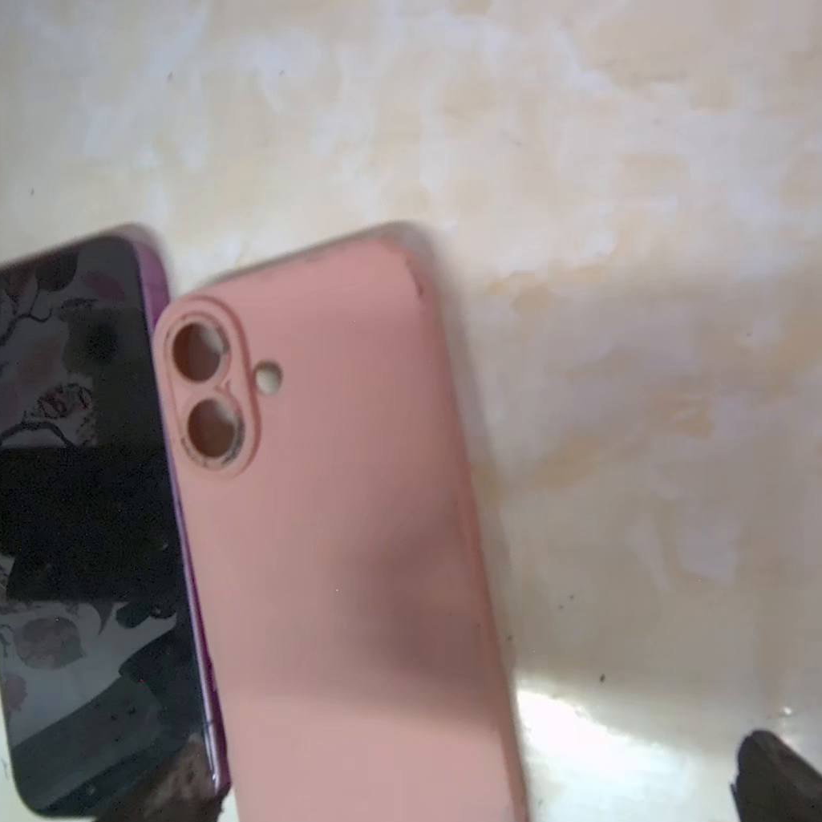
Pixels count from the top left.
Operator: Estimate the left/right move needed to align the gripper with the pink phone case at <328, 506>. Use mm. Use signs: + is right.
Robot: -33
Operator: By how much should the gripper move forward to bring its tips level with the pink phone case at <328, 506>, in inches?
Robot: 2
